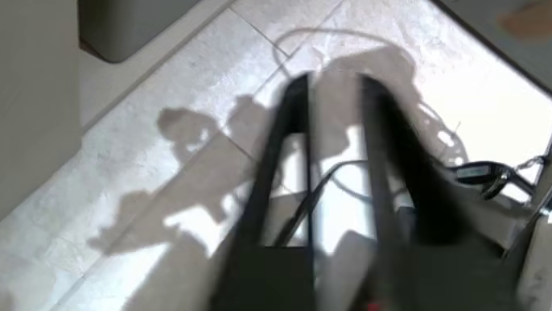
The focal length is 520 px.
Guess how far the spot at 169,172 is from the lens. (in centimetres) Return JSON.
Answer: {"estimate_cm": 80.6}
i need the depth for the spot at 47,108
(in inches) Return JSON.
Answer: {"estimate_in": 21.7}
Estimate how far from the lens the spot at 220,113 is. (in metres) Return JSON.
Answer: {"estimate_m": 0.866}
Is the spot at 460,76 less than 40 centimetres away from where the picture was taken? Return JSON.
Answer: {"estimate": false}
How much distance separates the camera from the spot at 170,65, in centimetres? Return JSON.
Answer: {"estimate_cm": 86.9}
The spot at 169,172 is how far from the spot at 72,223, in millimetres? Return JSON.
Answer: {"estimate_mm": 152}
